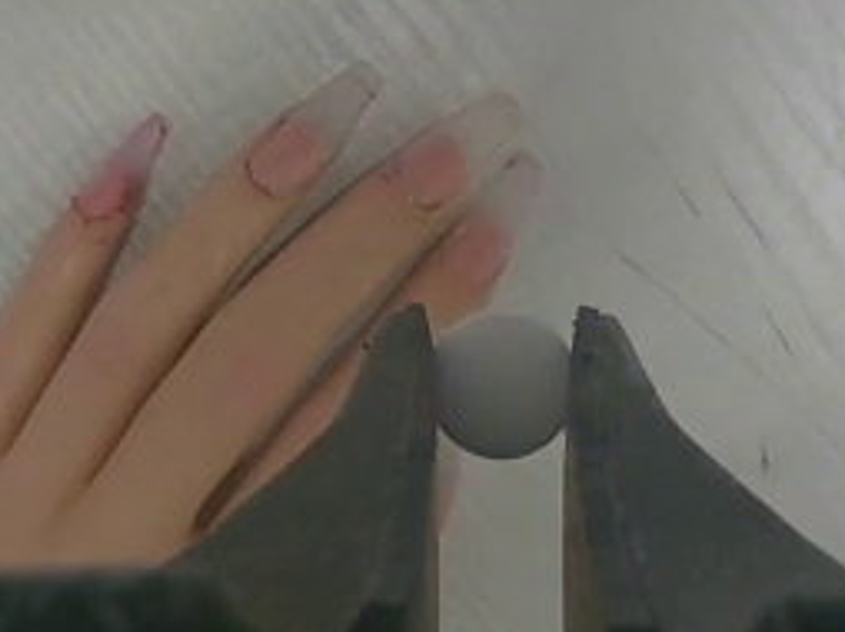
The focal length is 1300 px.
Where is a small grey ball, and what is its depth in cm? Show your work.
Pixel: (500, 367)
Edge pixels: (502, 317), (502, 457)
Apparent size = 457 - 317 = 140 px
Physical size ≈ 1.5 cm
Distance from the camera = focal length * physical size / apparent size = 1300 * 1.5 / 140 = 13.9 cm
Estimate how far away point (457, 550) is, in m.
0.238
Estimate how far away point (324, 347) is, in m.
0.210
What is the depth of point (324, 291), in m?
0.208
